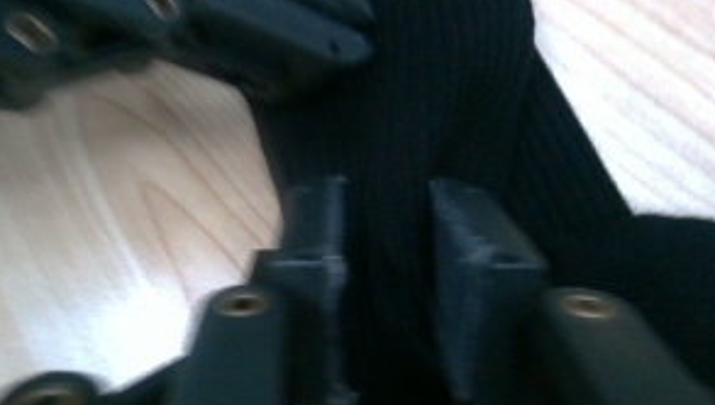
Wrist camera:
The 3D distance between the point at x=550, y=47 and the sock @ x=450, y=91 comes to 2.0 in.
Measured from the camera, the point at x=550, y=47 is 5.5 in away.
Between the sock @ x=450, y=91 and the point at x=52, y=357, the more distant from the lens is the point at x=52, y=357.
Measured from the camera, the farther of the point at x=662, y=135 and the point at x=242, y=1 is the point at x=662, y=135.
